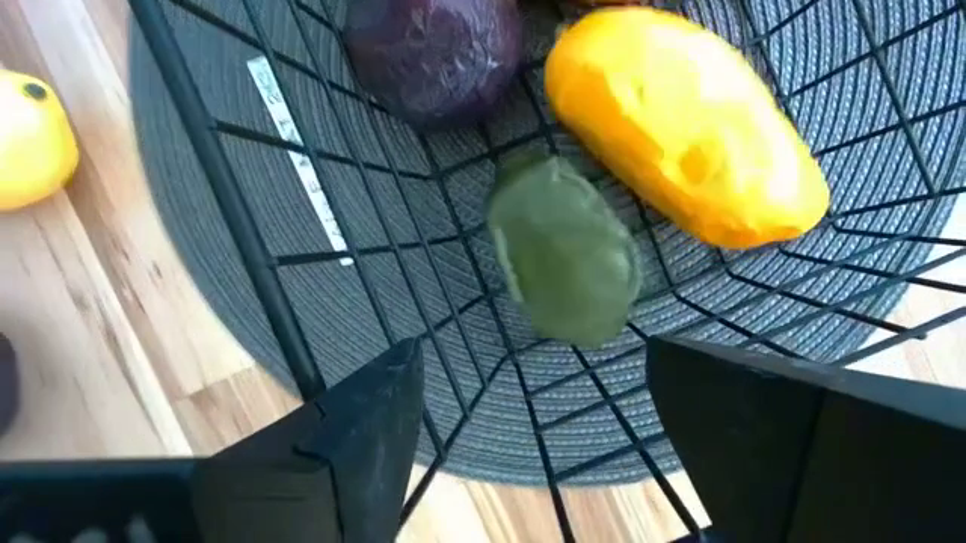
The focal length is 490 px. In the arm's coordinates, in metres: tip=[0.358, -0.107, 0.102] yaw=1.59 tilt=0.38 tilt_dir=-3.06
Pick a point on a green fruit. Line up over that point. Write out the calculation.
Green fruit: at (566, 258)
Spot straight below the gripper: (526, 326)
Offset right in the picture ~ 0.014 m
Offset up in the picture ~ 0.025 m
Picture right, in the arm's axes = (cos(yaw), sin(yaw)) = (cos(1.59), sin(1.59)) = (-0.019, 1.000)
Picture up, in the arm's axes = (-sin(yaw), cos(yaw)) = (-1.000, -0.019)
Move = offset right * picture right + offset up * picture up = 0.014 * (-0.019, 1.000) + 0.025 * (-1.000, -0.019) = (-0.025, 0.014) m
Target = tip + move = (0.358, -0.107) + (-0.025, 0.014) = (0.333, -0.093) m
Length of the move = sqrt((-0.025)**2 + 0.014**2) = 0.029 m
Lined up to begin with (within 0.02 m)? 0.029 >= 0.02, so no
